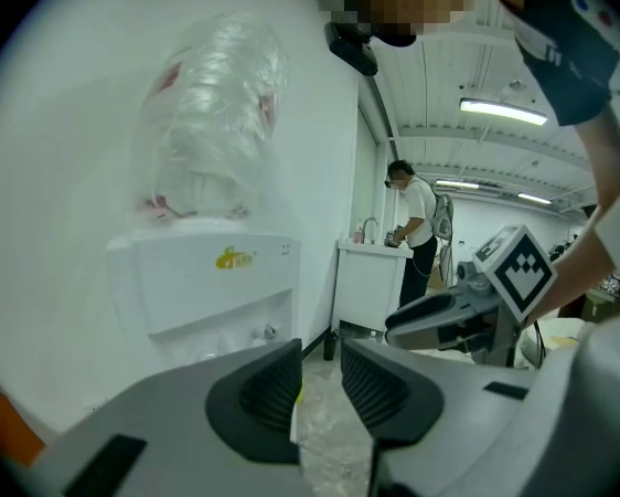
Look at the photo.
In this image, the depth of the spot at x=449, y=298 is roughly 16 cm.
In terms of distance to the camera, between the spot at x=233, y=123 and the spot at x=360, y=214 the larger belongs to the spot at x=360, y=214.
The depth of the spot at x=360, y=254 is 115 cm.
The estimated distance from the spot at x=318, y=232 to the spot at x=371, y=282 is 53 cm.
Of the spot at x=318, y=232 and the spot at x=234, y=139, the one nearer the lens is the spot at x=234, y=139.
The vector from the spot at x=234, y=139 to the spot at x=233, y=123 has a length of 3 cm.
